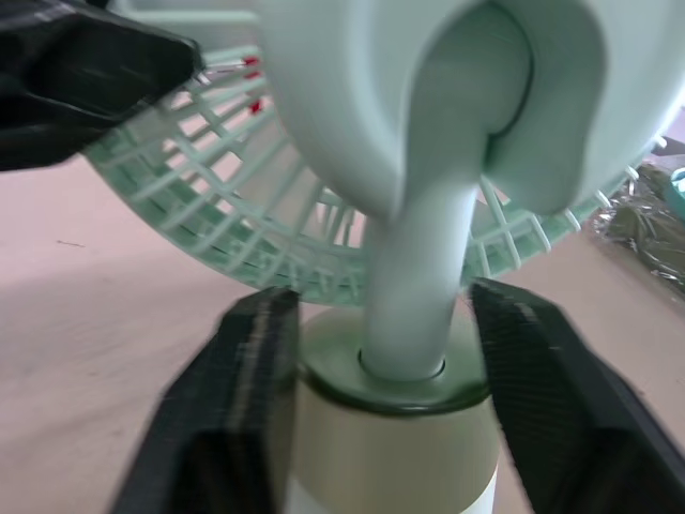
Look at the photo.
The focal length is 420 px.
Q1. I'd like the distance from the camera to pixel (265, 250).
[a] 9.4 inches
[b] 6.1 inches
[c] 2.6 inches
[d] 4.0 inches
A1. [d]

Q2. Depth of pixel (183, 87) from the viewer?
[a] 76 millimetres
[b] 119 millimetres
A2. [a]

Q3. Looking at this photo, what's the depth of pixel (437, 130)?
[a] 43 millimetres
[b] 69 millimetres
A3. [b]

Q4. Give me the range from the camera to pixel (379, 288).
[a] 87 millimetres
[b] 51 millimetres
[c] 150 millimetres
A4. [a]

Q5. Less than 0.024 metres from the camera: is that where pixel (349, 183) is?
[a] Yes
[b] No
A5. [b]

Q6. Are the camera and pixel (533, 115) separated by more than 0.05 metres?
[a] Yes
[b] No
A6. [a]

